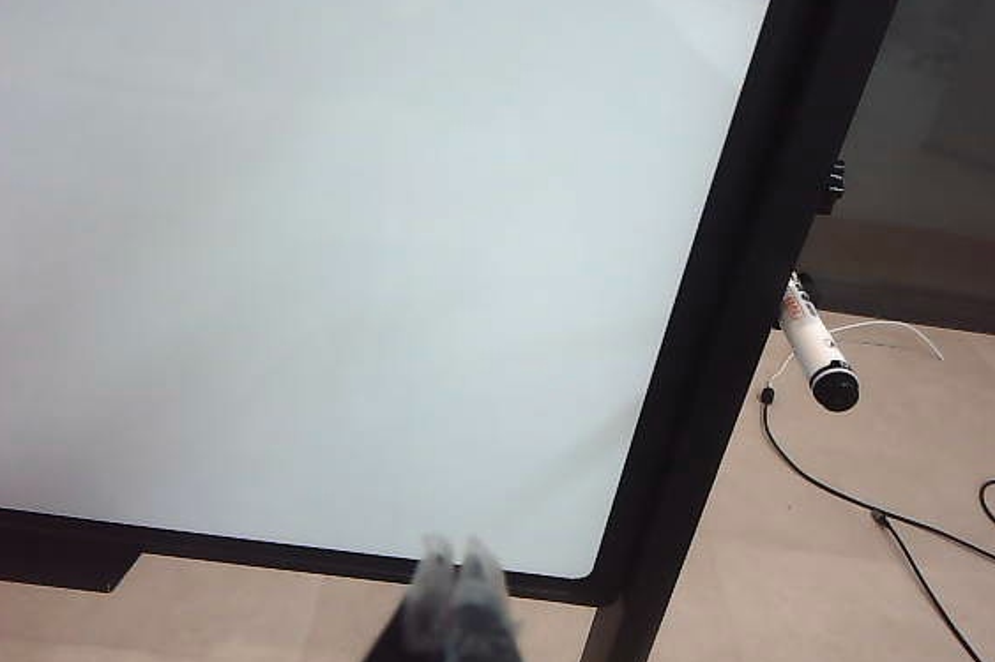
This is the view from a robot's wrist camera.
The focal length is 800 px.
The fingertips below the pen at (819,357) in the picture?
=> yes
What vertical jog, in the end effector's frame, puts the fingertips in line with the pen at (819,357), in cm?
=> 10.1 down
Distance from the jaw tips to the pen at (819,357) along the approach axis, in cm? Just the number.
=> 17.0
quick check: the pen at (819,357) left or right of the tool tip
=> right
